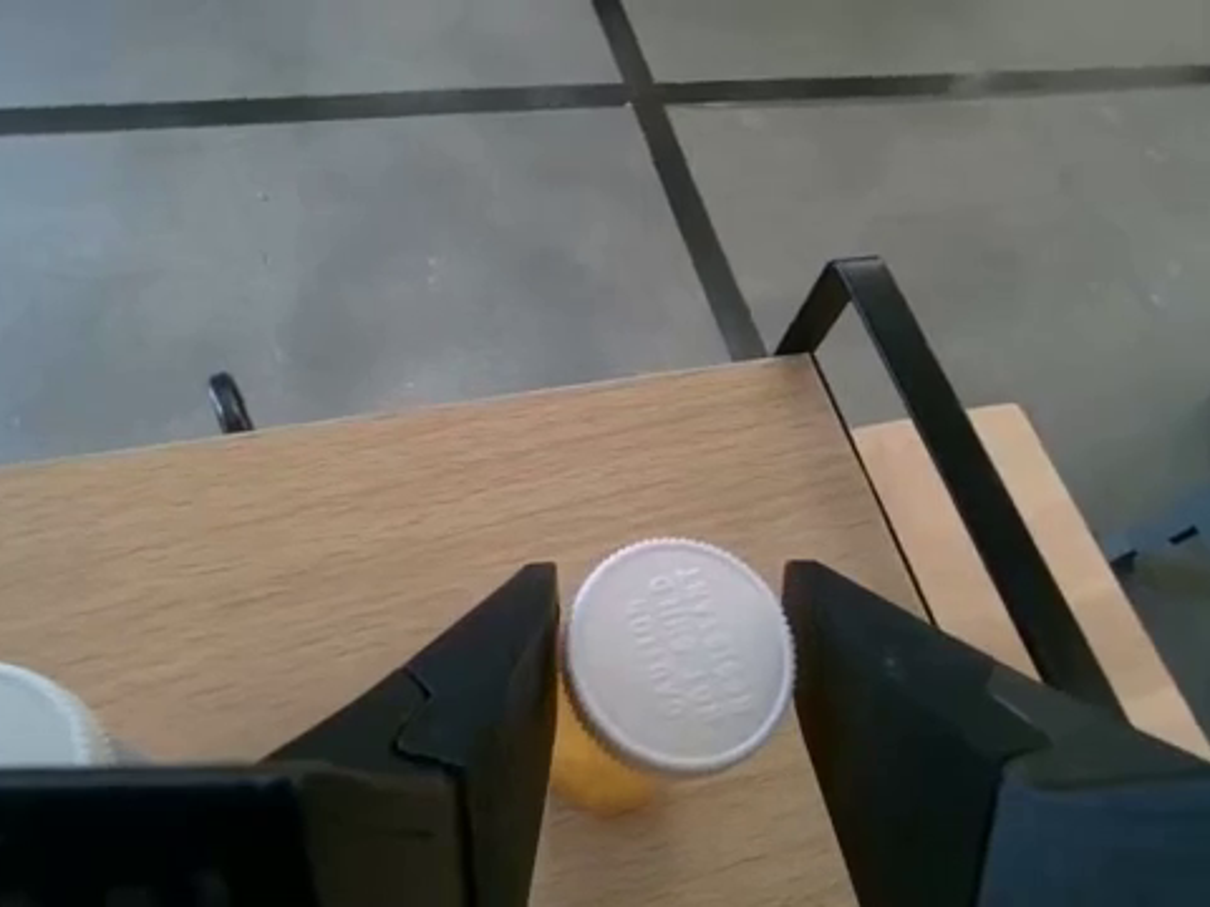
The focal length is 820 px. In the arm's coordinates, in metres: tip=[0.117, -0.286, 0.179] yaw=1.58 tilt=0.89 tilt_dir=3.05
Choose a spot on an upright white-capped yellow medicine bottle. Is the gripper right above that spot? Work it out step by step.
Upright white-capped yellow medicine bottle: pixel (669, 661)
Where the gripper would land: (683, 593)
Error right in the picture ≈ -0.005 m
Error up in the picture ≈ -0.013 m
Picture right, in the arm's axes = (cos(yaw), sin(yaw)) = (cos(1.58), sin(1.58)) = (-0.009, 1.000)
Picture up, in the arm's axes = (-sin(yaw), cos(yaw)) = (-1.000, -0.009)
Move = error right × picture right + error up × picture up = -0.005 × (-0.009, 1.000) + (-0.013) × (-1.000, -0.009) = (0.013, -0.005) m
Target = tip + move = (0.117, -0.286) + (0.013, -0.005) = (0.130, -0.291) m
Length of the move = √(0.013² + (-0.005)²) = 0.014 m
Lined up (within 0.02 m)? 0.014 < 0.02, so yes
